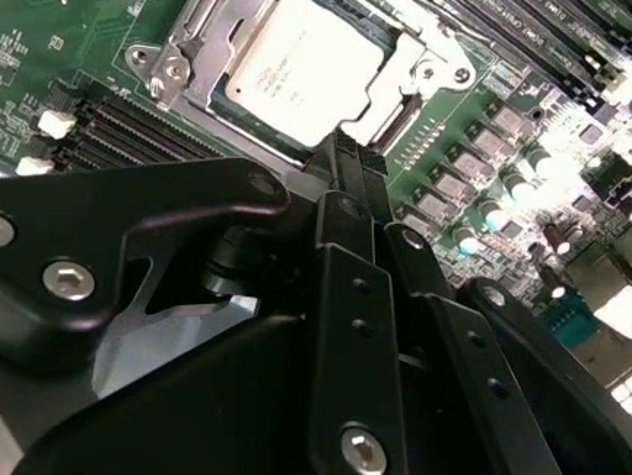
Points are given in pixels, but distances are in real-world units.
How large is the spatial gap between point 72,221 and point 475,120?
0.521ft

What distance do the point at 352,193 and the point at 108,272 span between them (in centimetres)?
7.2

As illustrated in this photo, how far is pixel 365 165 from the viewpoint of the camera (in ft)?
0.498

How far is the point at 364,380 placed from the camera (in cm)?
7.5

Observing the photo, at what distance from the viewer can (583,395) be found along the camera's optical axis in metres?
0.100

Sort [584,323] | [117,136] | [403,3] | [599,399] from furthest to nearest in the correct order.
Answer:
1. [584,323]
2. [117,136]
3. [403,3]
4. [599,399]

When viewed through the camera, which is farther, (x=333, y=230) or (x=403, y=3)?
(x=403, y=3)

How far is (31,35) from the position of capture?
7.27 inches

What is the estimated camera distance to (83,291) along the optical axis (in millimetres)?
71

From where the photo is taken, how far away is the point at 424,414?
0.085m

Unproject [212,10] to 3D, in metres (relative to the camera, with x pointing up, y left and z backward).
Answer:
(0.071, 0.032, -0.176)

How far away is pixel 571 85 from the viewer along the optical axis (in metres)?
0.192

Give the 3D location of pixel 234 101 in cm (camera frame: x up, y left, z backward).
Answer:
(4.5, 2.7, -19.0)

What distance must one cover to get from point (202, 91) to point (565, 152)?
0.133 metres

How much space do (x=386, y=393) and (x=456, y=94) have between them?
0.147 m

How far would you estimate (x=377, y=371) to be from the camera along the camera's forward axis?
0.078 metres

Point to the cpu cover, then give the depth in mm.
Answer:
[206, 16], 177 mm

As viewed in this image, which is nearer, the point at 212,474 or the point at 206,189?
the point at 212,474
